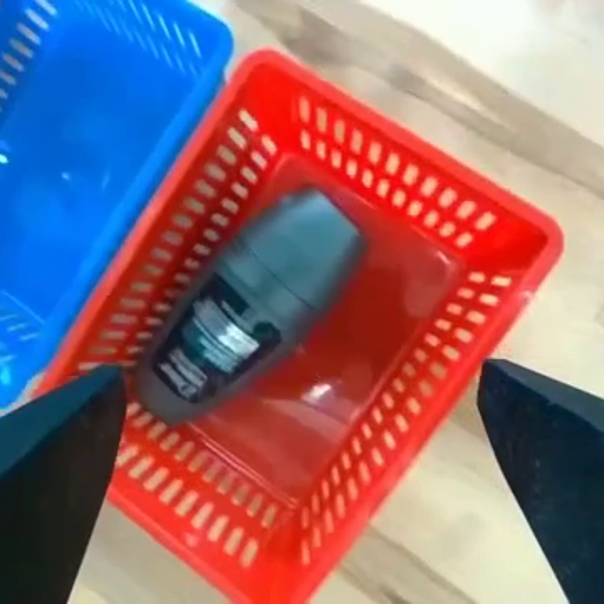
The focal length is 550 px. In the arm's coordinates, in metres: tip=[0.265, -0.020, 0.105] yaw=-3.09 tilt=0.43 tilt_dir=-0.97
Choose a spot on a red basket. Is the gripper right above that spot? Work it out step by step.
Red basket: at (254, 487)
Where the gripper would land: (358, 346)
Offset right in the picture ≈ -0.043 m
Offset up in the picture ≈ -0.058 m
Picture right, in the arm's axes = (cos(yaw), sin(yaw)) = (cos(-3.09), sin(-3.09)) = (-0.999, -0.052)
Picture up, in the arm's axes = (-sin(yaw), cos(yaw)) = (0.052, -0.999)
Move = offset right * picture right + offset up * picture up = -0.043 * (-0.999, -0.052) + (-0.058) * (0.052, -0.999) = (0.040, 0.060) m
Goal = tip + move = (0.265, -0.020) + (0.040, 0.060) = (0.305, 0.040) m
Distance to move = sqrt(0.040^2 + 0.060^2) = 0.072 m
Lined up (within 0.02 m)? 0.072 >= 0.02, so no
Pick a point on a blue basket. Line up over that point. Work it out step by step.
Blue basket: at (34, 103)
Where the gripper would land: (358, 346)
Offset right in the picture ≈ -0.144 m
Offset up in the picture ≈ 0.109 m
Picture right, in the arm's axes = (cos(yaw), sin(yaw)) = (cos(-3.09), sin(-3.09)) = (-0.999, -0.052)
Picture up, in the arm's axes = (-sin(yaw), cos(yaw)) = (0.052, -0.999)
Move = offset right * picture right + offset up * picture up = -0.144 * (-0.999, -0.052) + 0.109 * (0.052, -0.999) = (0.150, -0.101) m
Goal = tip + move = (0.265, -0.020) + (0.150, -0.101) = (0.415, -0.121) m
Distance to move = sqrt(0.150^2 + (-0.101)^2) = 0.181 m
Lined up before the move (within 0.02 m)? 0.181 >= 0.02, so no
